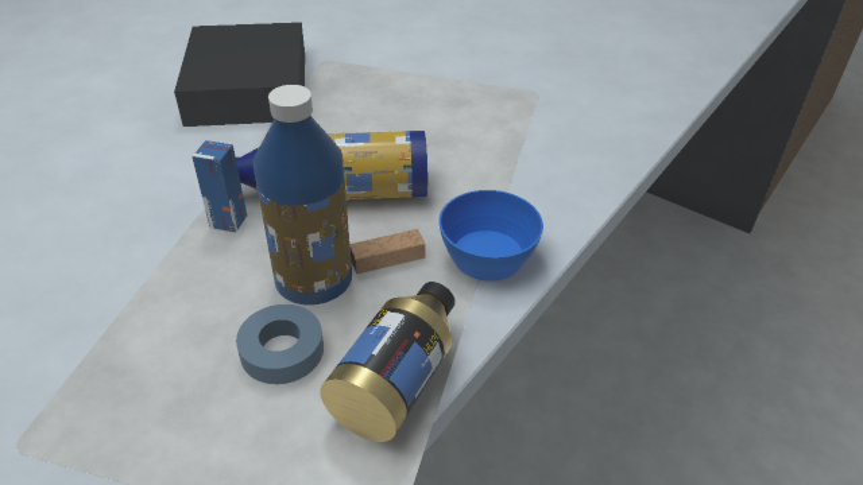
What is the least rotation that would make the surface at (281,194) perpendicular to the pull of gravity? 90°
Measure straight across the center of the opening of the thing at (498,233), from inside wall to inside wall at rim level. 8.8 cm
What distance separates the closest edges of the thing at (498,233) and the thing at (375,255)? 1.6 cm
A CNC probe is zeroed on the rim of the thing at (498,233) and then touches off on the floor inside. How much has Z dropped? 3.8 cm
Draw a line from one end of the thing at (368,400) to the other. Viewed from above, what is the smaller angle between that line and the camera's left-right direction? 63°
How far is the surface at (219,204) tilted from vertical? 0°
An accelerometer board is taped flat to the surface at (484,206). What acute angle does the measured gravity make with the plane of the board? 17°
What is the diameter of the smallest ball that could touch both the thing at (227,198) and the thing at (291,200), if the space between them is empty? 6.3 cm
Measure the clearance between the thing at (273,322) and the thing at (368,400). 3.3 cm
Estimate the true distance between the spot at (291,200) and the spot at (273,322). 10.5 cm
